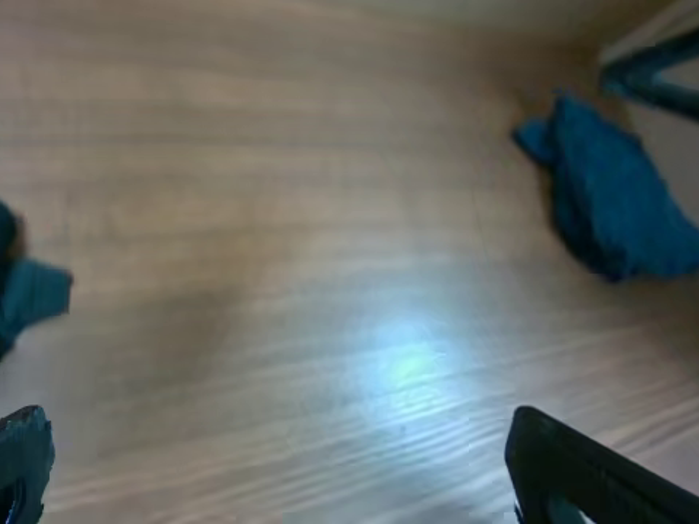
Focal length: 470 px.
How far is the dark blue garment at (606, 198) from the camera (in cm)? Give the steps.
True size ≈ 27.5 cm
Opposite edges: (549, 119), (663, 276)
Size in pixels = √((663 - 549)² + (276 - 119)²) = 194 px
Distance = focal length · true size / size in pixels = 470 · 27.5 / 194 = 66.6 cm
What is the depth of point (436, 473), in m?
0.45
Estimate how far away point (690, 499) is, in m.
0.06
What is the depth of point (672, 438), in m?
0.59
